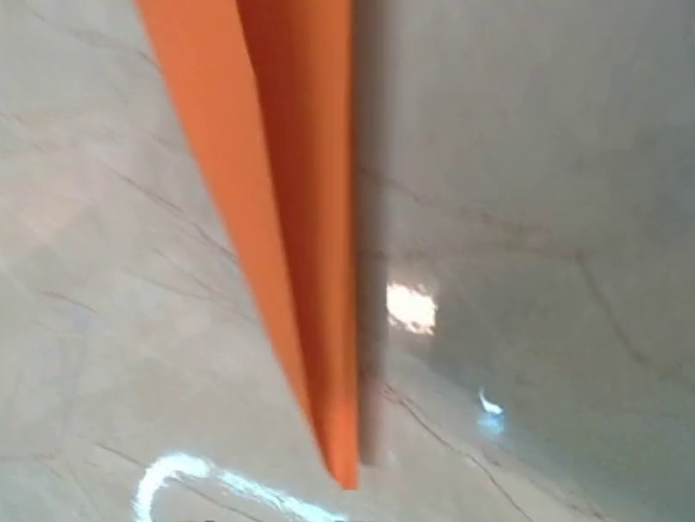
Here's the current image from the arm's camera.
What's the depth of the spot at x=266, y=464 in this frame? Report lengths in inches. I'd estimate 5.3 inches.
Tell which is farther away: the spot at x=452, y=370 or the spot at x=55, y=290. I think the spot at x=55, y=290.
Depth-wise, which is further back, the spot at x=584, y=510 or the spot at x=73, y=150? The spot at x=73, y=150.
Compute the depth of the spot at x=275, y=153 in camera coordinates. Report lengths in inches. It's roughly 4.3 inches from the lens.
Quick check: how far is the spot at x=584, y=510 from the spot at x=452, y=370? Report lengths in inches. 1.1 inches
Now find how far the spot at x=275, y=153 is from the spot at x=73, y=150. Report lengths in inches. Around 2.0 inches, point to point.
